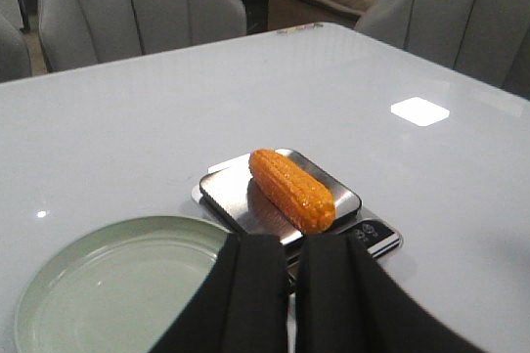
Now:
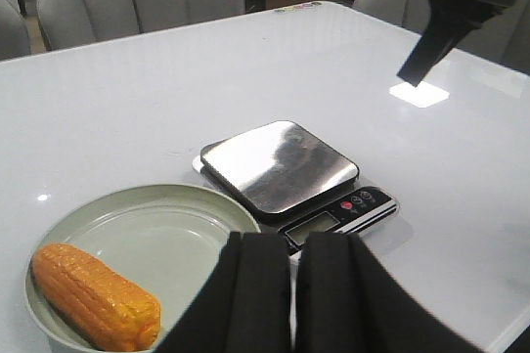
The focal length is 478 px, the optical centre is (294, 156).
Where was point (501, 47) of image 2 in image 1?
[503, 71]
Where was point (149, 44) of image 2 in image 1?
[150, 66]
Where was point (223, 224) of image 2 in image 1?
hidden
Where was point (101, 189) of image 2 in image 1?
[97, 219]
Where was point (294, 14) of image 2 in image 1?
[296, 36]
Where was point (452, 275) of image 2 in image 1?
[456, 314]
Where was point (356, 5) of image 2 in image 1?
[358, 26]
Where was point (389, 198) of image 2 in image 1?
[392, 232]
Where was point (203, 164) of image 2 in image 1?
[202, 194]
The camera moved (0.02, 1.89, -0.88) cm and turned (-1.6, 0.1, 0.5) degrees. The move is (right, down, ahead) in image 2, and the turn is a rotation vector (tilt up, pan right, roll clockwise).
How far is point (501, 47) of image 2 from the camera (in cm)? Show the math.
Same point in image 1: (503, 71)
Lens distortion: small
Corrected for the turn = (503, 71) rotated by (1.6, -0.1, -0.5) degrees = (502, 55)
Parallax in y = 55 - 47 = 8 px, too small to triangulate
Estimated depth: about 114.3 cm
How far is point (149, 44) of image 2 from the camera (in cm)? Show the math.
Same point in image 1: (150, 66)
Lens distortion: small
Corrected for the turn = (150, 66) rotated by (1.6, -0.1, -0.5) degrees = (147, 53)
Parallax in y = 53 - 44 = 9 px, too small to triangulate
Estimated depth: about 88.9 cm
